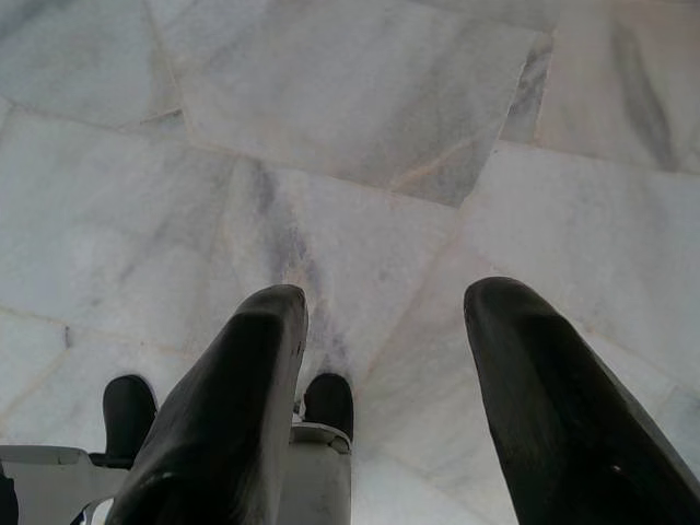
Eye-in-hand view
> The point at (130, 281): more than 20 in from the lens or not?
yep
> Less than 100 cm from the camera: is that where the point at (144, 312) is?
yep
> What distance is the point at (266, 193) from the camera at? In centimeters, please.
68 cm
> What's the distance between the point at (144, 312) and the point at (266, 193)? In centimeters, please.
25 cm
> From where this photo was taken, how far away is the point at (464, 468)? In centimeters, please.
63 cm
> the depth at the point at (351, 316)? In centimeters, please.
66 cm
